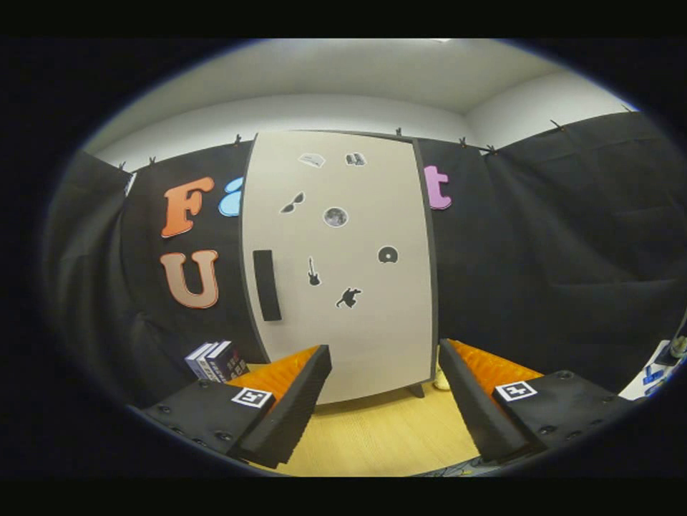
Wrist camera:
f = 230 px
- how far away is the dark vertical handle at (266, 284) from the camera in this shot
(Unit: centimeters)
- 35.4 centimetres
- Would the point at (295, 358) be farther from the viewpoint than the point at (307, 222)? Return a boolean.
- False
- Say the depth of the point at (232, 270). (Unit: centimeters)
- 89.9 centimetres
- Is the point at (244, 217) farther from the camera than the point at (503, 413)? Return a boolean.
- True
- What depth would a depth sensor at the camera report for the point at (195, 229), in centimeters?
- 88.5 centimetres
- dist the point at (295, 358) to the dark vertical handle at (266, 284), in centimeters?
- 24.4 centimetres
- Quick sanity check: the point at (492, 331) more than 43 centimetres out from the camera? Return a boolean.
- True
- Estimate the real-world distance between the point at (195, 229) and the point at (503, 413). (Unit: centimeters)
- 112.4 centimetres
